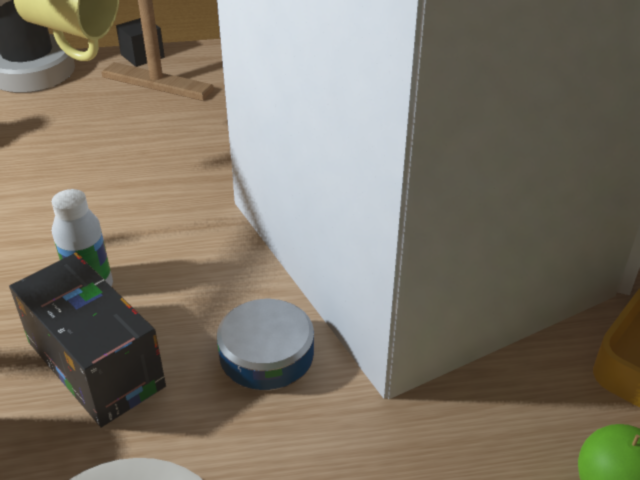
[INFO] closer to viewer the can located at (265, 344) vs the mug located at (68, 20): The can
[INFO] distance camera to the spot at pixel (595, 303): 76.4 cm
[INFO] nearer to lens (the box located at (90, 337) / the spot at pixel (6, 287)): The box located at (90, 337)
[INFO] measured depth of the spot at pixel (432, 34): 46.5 cm
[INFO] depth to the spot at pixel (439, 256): 59.6 cm
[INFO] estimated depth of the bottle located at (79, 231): 72.3 cm
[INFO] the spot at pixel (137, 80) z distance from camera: 108.0 cm
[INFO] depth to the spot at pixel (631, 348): 72.0 cm
